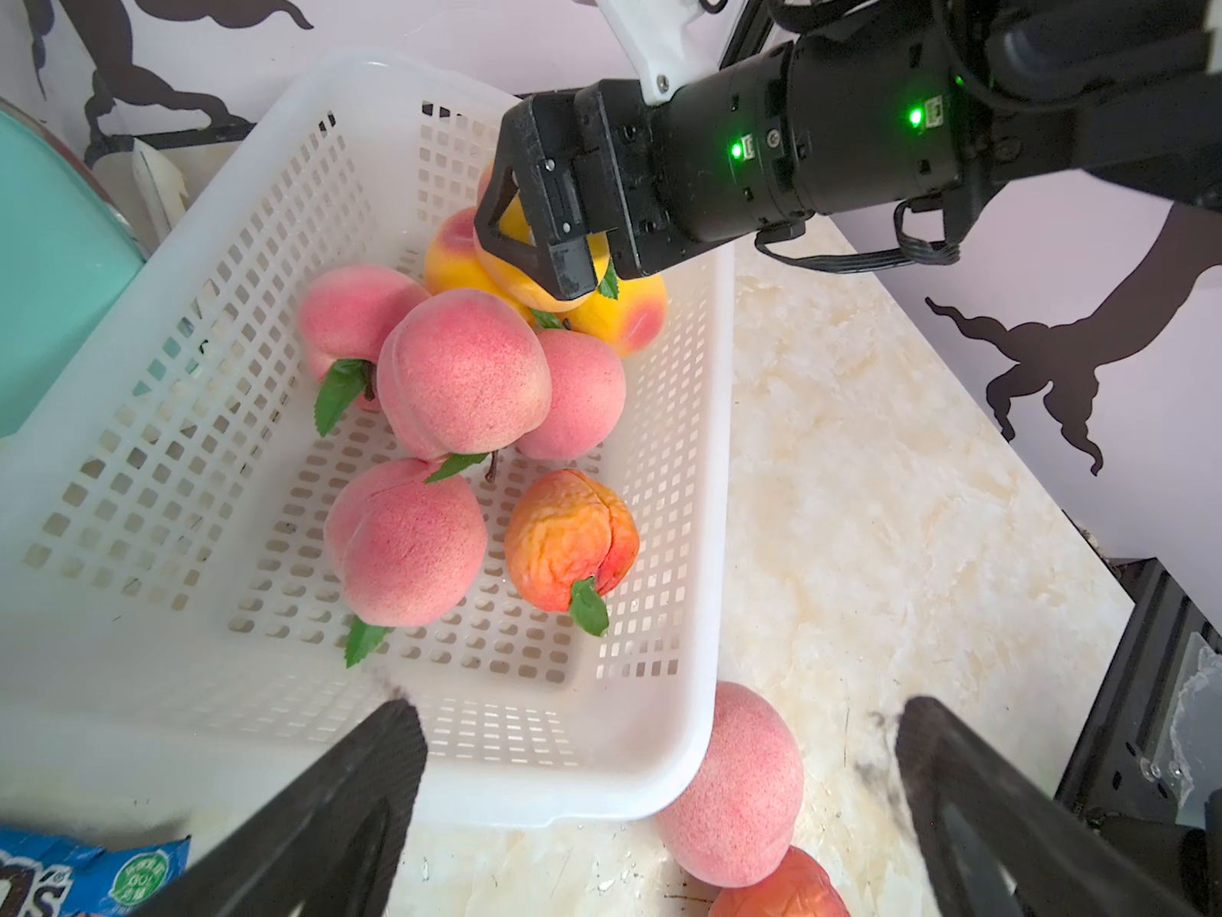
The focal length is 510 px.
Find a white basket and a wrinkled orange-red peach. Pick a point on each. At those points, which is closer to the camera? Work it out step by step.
White basket: pixel (131, 622), depth ~ 20.3 cm
Wrinkled orange-red peach: pixel (569, 533), depth ~ 25.8 cm
Compare the depths: 20.3 < 25.8
Answer: white basket
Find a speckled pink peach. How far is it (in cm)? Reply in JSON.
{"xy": [727, 826], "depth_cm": 23.1}
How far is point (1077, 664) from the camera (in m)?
0.455
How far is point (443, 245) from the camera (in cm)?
30.2
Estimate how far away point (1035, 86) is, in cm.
12.3
